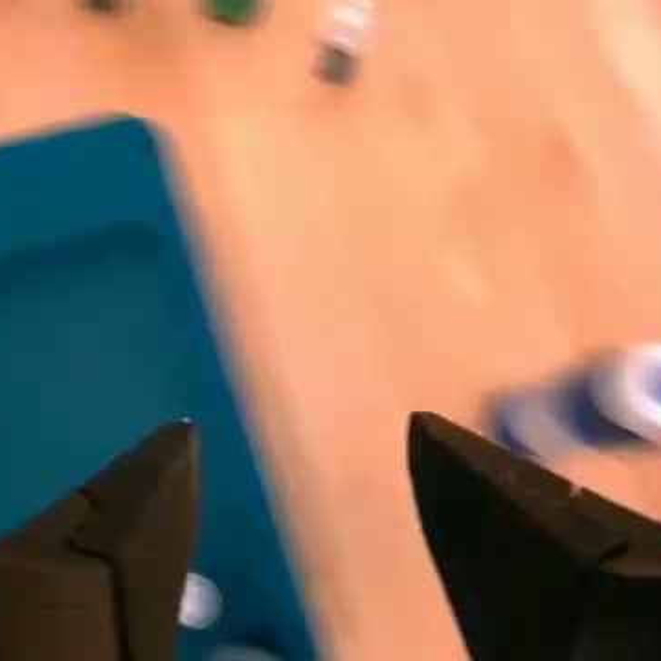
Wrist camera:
Would you need to add to the blue-capped bottle located at (643, 401)'s x-coordinate to reach the centre's x?
Answer:
no
Facing the lens head-on, would the blue-capped bottle located at (643, 401) be off to your right or left?
Answer:
left
